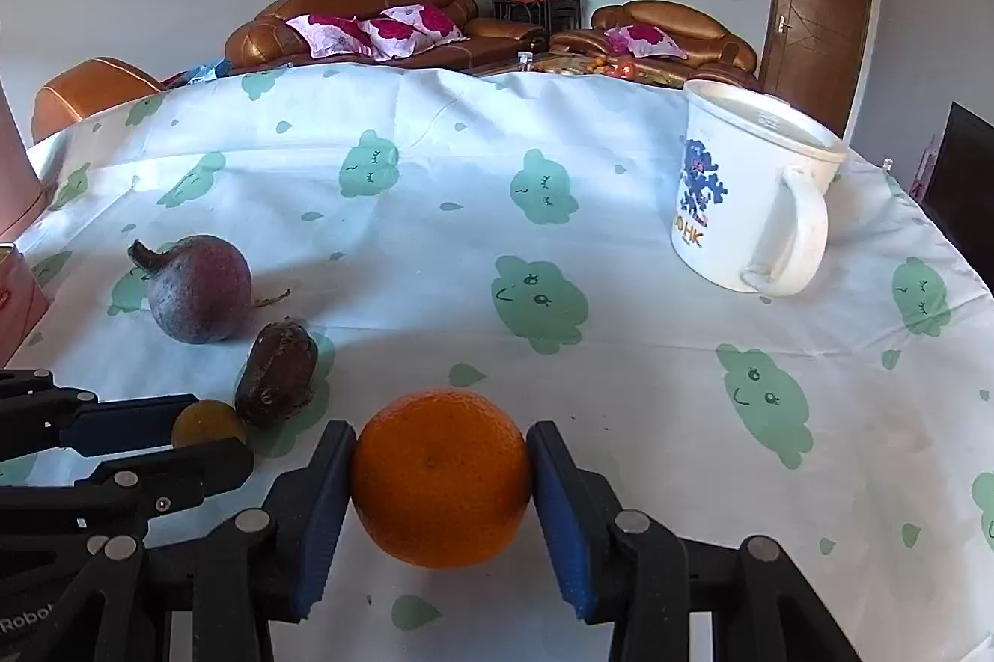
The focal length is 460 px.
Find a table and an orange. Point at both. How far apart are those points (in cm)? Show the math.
Table: pixel (620, 368), depth ≈ 18.0 cm
Orange: pixel (442, 476), depth ≈ 9.9 cm
Difference in the image plane ≈ 7.6 cm
Depth difference = 18.0 - 9.9 = 8.1 cm
Distance = √(difference in the image plane² + depth difference²) = √(7.6² + 8.1²) = 11.1 cm
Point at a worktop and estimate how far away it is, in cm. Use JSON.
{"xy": [583, 323], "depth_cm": 20.0}
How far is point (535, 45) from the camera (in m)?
2.927
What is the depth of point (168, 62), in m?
1.943
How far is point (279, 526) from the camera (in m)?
0.077
